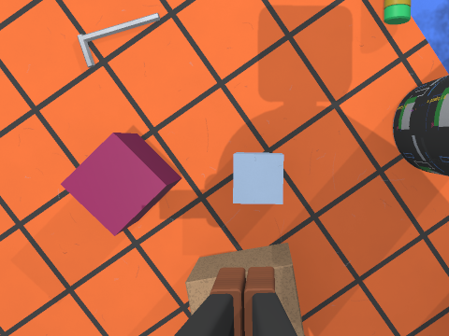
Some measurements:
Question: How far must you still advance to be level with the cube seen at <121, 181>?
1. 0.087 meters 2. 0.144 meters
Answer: 1. 0.087 meters

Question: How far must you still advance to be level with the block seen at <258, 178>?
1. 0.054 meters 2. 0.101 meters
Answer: 2. 0.101 meters

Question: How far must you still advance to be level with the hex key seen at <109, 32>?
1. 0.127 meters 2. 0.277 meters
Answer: 1. 0.127 meters

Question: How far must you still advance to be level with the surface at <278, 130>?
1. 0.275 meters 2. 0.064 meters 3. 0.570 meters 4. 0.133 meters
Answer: 4. 0.133 meters

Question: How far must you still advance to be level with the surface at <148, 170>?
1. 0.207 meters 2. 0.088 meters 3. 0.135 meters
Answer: 2. 0.088 meters

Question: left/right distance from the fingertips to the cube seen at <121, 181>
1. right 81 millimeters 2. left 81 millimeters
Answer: 2. left 81 millimeters

